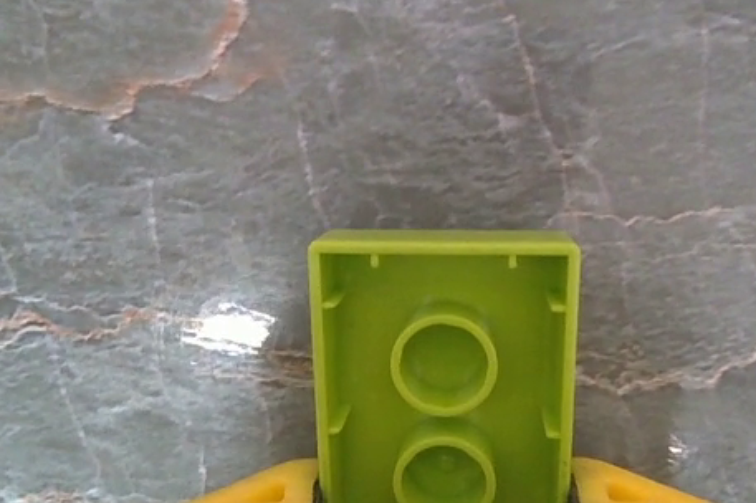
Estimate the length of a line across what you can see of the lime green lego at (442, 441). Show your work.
Real span ≈ 3.1 cm
Endpoints: (318, 441), (571, 441)
Span in pixels = 571 - 318 = 253 px
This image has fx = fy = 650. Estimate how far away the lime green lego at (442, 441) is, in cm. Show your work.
Distance = focal length * real span / span in pixels = 650 * 3.1 / 253 = 8.0 cm
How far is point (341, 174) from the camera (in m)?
0.09
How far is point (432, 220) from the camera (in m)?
0.09
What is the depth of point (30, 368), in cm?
9.5
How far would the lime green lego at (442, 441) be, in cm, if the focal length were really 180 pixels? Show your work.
Distance = focal length * real span / span in pixels = 180 * 3.1 / 253 = 2.2 cm
